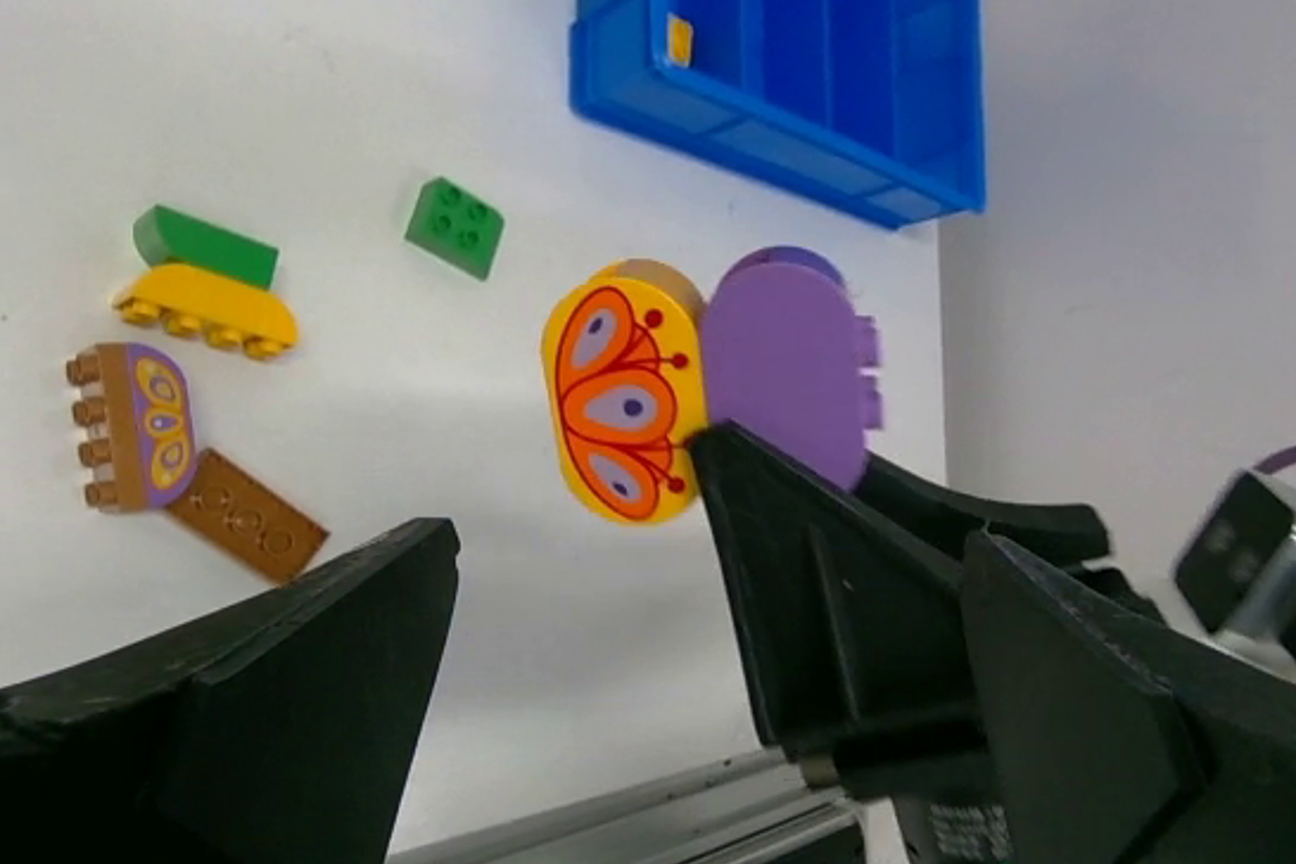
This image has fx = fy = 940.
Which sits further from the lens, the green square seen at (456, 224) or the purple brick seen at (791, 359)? green square
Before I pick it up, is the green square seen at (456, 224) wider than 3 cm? yes
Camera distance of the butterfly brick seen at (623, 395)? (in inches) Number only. 8.9
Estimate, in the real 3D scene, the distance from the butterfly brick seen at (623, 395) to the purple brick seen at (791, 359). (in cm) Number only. 4.2
